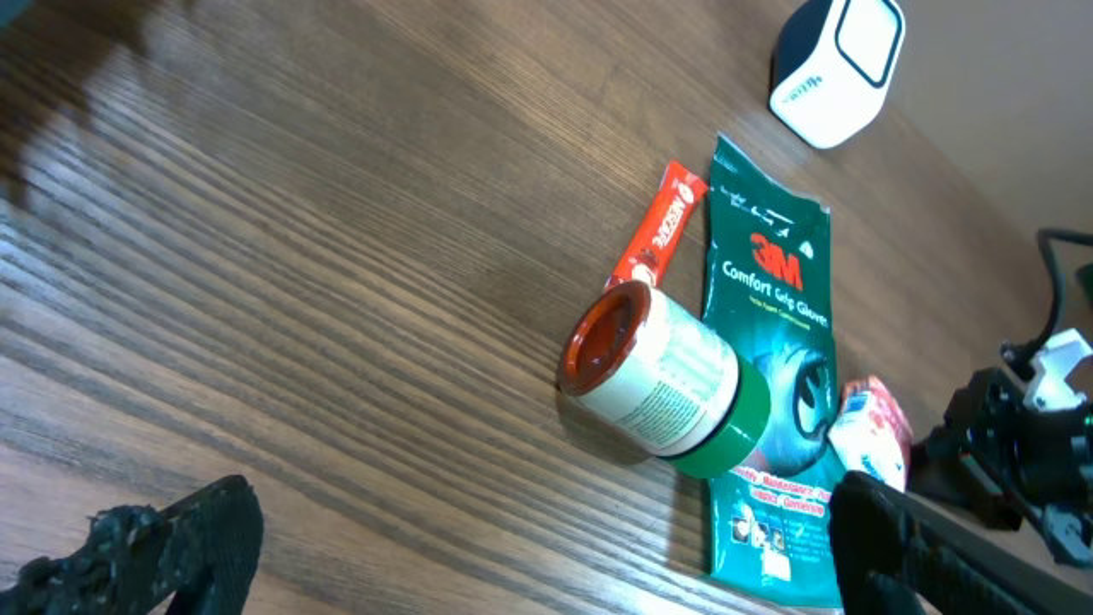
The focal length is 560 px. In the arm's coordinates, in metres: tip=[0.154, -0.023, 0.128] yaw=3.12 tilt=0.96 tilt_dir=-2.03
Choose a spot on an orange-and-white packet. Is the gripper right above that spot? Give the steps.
Orange-and-white packet: at (642, 265)
Spot straight below the gripper: (346, 514)
Error right in the picture ≈ 0.146 m
Error up in the picture ≈ 0.139 m
Picture right, in the arm's axes = (cos(yaw), sin(yaw)) = (cos(3.12), sin(3.12)) = (-1.000, 0.022)
Picture up, in the arm's axes = (-sin(yaw), cos(yaw)) = (-0.022, -1.000)
Move = error right × picture right + error up × picture up = 0.146 × (-1.000, 0.022) + 0.139 × (-0.022, -1.000) = (-0.149, -0.136) m
Goal = tip + move = (0.154, -0.023) + (-0.149, -0.136) = (0.005, -0.159) m
Length of the move = √((-0.149)² + (-0.136)²) = 0.202 m
Lined up (within 0.02 m)? 0.202 ≥ 0.02, so no
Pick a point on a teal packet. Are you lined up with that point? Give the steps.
Teal packet: at (769, 258)
Spot straight below the gripper: (346, 514)
Error right in the picture ≈ 0.261 m
Error up in the picture ≈ 0.174 m
Picture right, in the arm's axes = (cos(yaw), sin(yaw)) = (cos(3.12), sin(3.12)) = (-1.000, 0.022)
Picture up, in the arm's axes = (-sin(yaw), cos(yaw)) = (-0.022, -1.000)
Move = error right × picture right + error up × picture up = 0.261 × (-1.000, 0.022) + 0.174 × (-0.022, -1.000) = (-0.265, -0.168) m
Goal = tip + move = (0.154, -0.023) + (-0.265, -0.168) = (-0.111, -0.191) m
Length of the move = √((-0.265)² + (-0.168)²) = 0.314 m
Lined up (within 0.02 m)? 0.314 ≥ 0.02, so no
